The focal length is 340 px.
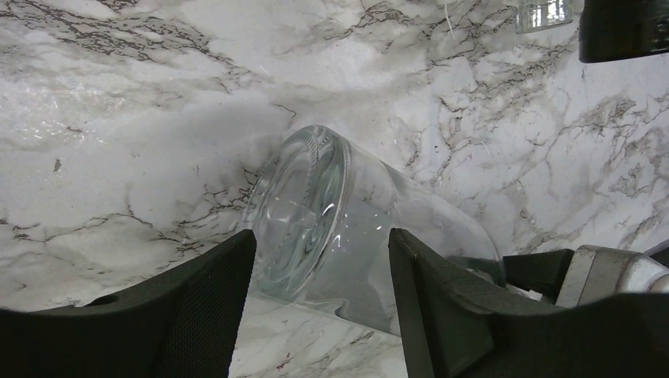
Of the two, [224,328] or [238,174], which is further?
[238,174]

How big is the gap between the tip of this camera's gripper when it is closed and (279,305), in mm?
112

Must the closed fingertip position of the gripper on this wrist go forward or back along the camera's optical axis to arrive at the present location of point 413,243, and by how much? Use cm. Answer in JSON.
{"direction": "back", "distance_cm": 2.8}

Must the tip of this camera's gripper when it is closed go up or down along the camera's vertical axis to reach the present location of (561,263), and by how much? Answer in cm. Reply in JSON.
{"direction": "down", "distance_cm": 2.0}

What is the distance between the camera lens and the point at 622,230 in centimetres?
42.7

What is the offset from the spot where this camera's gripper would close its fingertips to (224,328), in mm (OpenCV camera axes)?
(-28, 24, -43)

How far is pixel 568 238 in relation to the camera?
1.240ft

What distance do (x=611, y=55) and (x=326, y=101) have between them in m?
0.151

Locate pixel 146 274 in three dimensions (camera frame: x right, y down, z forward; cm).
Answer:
(-11.1, 4.7, 19.6)

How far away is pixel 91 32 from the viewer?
0.164 m

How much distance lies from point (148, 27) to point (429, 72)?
184 millimetres

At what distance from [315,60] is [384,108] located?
6.0 cm

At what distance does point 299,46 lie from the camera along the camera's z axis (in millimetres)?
209

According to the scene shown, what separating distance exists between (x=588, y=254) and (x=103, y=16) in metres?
0.244

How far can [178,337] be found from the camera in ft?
0.245

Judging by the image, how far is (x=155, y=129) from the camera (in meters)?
0.184

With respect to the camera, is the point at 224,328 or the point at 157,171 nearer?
the point at 224,328

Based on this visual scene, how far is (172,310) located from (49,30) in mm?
165

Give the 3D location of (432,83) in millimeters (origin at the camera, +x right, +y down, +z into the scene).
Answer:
(72, -83, 257)

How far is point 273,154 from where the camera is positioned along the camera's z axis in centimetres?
21.5

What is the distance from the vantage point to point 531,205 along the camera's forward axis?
33.8 cm

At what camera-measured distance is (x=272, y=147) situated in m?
0.214

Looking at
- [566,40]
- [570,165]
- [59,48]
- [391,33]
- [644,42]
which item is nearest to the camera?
[644,42]

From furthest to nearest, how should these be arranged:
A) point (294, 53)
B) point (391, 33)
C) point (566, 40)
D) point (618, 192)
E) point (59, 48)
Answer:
point (618, 192), point (566, 40), point (391, 33), point (294, 53), point (59, 48)

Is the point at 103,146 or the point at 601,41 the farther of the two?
the point at 103,146

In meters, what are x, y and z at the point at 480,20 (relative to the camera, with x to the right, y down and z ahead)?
(0.112, -0.136, 0.266)

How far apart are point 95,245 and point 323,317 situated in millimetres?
155
